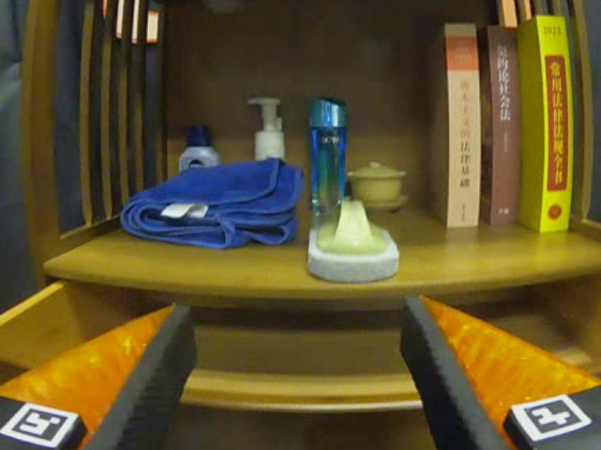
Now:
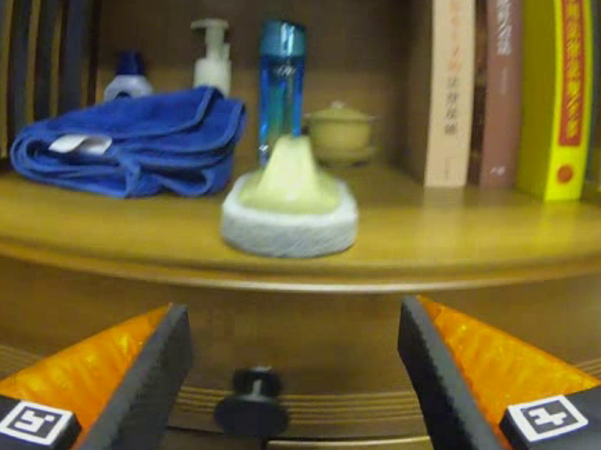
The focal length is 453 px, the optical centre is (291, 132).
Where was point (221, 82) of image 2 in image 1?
[278, 150]
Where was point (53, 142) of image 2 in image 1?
[163, 210]
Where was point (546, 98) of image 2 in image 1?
[538, 154]
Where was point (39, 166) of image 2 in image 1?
[148, 227]
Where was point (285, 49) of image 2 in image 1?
[330, 122]
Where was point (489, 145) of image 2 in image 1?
[496, 192]
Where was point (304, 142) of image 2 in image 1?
[359, 203]
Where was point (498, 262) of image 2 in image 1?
[496, 279]
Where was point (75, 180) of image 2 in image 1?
[180, 237]
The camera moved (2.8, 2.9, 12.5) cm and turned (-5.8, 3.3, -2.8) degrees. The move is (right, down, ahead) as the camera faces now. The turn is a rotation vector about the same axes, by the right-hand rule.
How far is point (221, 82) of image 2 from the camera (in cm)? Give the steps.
Same point in image 1: (278, 150)
Lens distortion: too large to triangulate
Depth: about 54.7 cm
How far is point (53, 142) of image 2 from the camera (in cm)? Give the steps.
Same point in image 1: (163, 210)
Lens distortion: too large to triangulate
Depth: about 33.4 cm
